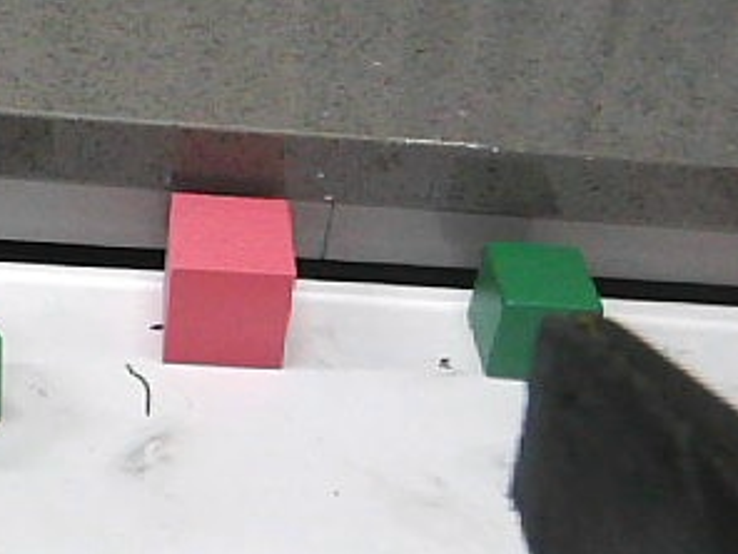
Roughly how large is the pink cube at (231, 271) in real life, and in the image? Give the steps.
Real size ≈ 8.2 cm
Edges: (226, 365), (235, 198)
Size in the image = √((235 - 226)² + (365 - 198)²) = 167 px
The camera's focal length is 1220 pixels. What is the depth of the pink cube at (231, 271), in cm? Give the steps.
Depth = focal length × real size / size in the image = 1220 × 8.2 / 167 = 59.9 cm
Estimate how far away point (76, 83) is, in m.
0.636
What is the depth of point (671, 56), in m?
0.725
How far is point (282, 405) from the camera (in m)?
0.583
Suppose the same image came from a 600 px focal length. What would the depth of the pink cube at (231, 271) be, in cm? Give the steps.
Depth = focal length × real size / size in the image = 600 × 8.2 / 167 = 29.5 cm
